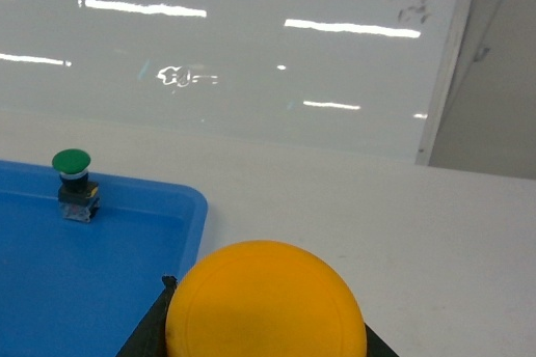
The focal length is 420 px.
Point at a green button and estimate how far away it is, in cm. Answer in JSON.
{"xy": [71, 161], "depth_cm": 41.7}
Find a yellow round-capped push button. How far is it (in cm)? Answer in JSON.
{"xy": [267, 328], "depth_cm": 7.5}
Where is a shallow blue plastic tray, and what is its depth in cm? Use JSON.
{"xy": [41, 294], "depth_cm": 38.5}
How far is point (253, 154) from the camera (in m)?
0.59
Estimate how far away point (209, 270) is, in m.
0.08
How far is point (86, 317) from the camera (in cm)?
36.9
